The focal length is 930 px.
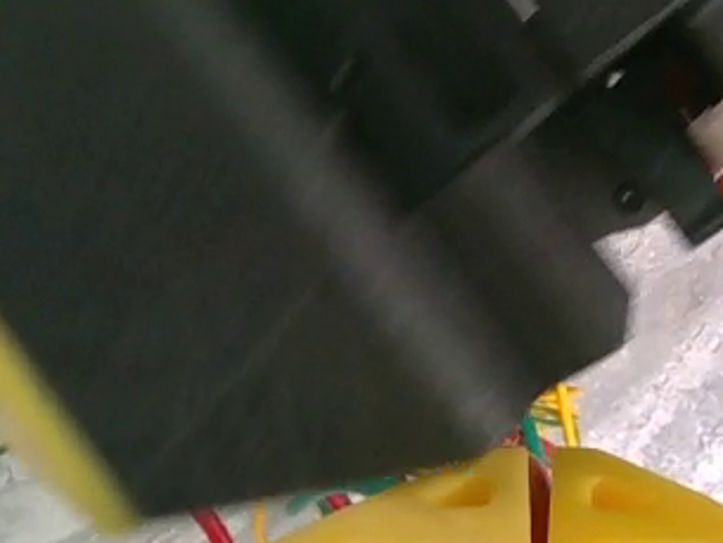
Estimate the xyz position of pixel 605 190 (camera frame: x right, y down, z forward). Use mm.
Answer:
(23, -8, 87)

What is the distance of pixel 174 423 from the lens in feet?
0.277

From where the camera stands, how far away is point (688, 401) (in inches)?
10.69

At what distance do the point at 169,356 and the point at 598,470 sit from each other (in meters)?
0.039

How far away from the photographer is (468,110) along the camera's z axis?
0.250 feet

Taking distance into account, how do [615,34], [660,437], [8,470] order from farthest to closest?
[660,437]
[8,470]
[615,34]

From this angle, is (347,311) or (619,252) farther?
(619,252)

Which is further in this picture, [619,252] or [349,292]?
[619,252]

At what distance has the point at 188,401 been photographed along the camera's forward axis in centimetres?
8.3

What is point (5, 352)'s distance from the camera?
0.089m

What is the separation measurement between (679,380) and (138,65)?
0.231m

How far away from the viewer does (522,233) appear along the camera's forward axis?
0.250ft

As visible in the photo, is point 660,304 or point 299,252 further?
point 660,304

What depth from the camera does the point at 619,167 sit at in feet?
0.279

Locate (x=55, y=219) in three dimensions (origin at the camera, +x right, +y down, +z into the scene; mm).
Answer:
(-25, -5, 84)

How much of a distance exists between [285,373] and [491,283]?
0.060 ft

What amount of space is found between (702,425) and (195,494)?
21.9 centimetres

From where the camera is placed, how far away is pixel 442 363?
7.5 centimetres

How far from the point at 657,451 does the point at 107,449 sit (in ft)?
0.690

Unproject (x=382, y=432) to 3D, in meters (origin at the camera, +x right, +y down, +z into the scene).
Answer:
(0.002, 0.013, 0.077)

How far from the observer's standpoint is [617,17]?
0.073 m

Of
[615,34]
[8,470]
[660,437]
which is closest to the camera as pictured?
[615,34]

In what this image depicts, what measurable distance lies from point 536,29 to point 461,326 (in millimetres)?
25
